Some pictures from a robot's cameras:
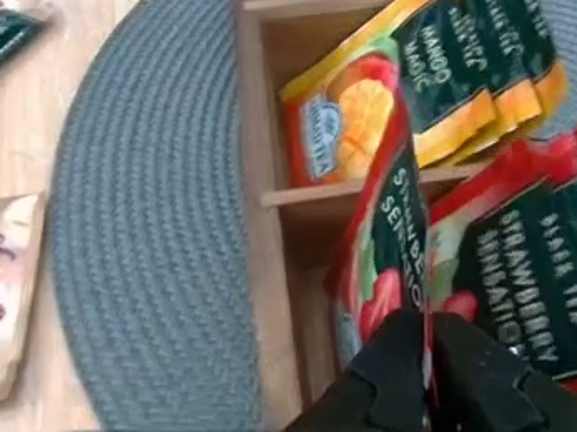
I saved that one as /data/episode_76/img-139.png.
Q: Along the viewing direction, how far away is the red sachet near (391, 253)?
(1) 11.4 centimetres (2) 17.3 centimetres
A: 1
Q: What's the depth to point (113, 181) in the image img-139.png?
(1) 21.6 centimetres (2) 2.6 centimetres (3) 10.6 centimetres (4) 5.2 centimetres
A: 1
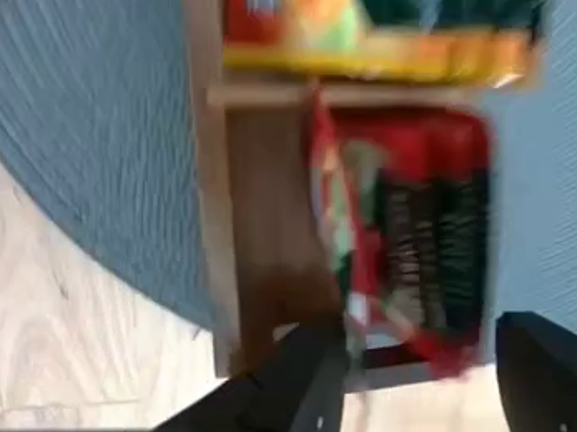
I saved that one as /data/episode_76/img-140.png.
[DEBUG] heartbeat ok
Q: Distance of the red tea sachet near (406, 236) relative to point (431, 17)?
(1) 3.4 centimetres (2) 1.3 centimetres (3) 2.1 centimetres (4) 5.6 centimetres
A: 4
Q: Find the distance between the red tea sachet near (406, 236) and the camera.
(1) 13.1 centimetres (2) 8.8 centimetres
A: 1
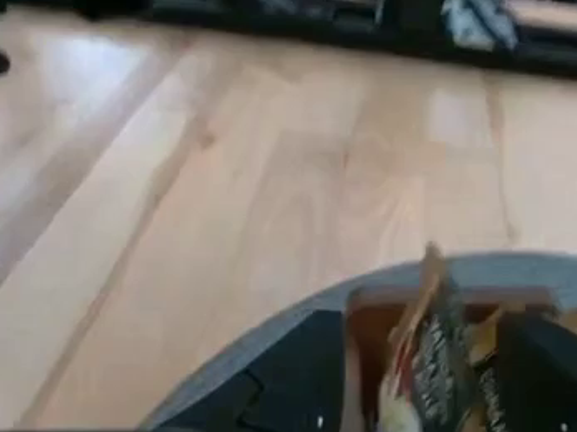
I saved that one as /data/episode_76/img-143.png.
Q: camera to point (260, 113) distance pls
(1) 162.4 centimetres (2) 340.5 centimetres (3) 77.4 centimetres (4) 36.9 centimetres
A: 4
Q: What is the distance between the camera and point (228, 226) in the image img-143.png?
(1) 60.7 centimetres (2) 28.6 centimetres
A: 2
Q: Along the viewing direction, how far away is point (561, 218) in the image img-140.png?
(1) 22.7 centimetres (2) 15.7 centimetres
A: 1
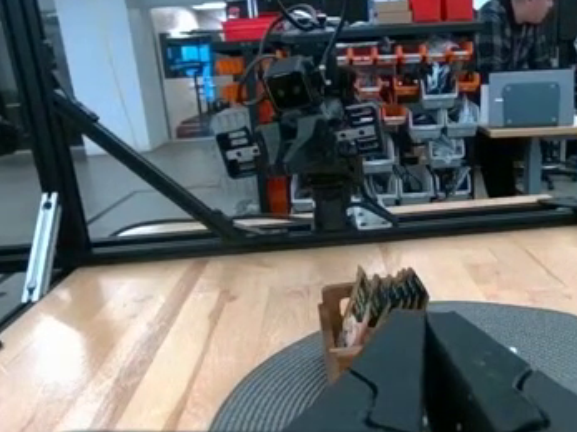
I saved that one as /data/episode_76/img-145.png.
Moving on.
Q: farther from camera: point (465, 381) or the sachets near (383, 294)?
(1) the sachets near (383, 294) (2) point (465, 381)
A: 1
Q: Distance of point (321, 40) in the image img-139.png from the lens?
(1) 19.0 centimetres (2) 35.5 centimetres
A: 1
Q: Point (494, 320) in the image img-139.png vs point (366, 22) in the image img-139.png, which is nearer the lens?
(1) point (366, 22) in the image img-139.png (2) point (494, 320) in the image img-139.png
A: 2
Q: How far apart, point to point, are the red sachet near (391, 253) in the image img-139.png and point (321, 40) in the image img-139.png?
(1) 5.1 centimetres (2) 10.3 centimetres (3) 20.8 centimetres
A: 2
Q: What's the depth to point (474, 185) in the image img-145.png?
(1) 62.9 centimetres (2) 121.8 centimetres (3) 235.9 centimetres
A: 3
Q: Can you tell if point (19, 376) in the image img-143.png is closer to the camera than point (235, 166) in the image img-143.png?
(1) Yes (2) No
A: 1
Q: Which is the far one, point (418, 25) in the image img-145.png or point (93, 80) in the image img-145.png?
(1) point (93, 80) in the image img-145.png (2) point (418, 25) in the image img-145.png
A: 1
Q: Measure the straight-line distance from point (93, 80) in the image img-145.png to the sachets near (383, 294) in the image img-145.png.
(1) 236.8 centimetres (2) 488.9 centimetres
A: 2
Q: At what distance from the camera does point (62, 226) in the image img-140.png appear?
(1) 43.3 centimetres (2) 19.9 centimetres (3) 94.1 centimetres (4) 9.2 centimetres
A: 2
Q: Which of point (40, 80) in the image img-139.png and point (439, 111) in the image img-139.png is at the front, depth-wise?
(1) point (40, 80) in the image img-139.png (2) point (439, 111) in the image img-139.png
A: 2
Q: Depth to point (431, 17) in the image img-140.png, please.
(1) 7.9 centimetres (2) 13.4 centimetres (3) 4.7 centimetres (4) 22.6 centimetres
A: 2
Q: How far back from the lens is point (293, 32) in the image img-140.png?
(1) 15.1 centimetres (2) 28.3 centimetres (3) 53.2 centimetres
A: 1
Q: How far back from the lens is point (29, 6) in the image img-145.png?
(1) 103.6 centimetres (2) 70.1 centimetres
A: 2
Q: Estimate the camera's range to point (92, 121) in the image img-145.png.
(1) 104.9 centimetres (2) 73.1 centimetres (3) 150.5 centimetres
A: 2
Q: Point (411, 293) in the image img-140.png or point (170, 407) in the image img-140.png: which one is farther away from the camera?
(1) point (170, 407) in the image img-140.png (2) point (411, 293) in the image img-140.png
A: 1
